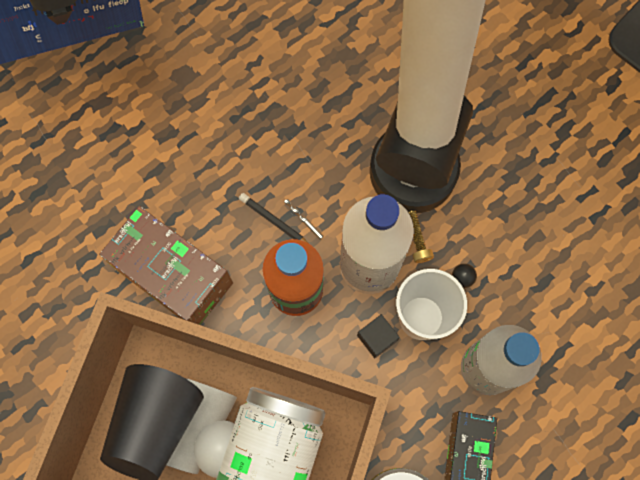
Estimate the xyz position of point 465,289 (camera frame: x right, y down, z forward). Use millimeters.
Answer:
(165, 56, 922)

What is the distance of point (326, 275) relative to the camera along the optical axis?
0.926m

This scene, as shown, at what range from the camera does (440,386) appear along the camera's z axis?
0.893 metres

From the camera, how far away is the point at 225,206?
94.8cm

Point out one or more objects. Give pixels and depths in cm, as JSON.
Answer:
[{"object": "pencil", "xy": [271, 217], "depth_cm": 93.5}]

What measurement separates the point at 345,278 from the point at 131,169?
0.939ft

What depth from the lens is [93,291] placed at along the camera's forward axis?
0.922 m

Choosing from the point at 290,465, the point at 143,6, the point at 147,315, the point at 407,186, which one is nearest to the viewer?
the point at 290,465

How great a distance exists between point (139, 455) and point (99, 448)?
179mm

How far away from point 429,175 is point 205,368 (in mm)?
323

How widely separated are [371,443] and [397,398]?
0.135m

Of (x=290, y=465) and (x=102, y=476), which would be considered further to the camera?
(x=102, y=476)

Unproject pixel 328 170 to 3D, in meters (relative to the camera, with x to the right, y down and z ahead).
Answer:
(0.010, -0.082, 0.959)

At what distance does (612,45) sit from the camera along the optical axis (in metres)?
0.992

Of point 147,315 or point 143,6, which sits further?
point 143,6

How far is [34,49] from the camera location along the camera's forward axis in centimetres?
89.6

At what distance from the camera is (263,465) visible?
712 mm

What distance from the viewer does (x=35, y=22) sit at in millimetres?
866
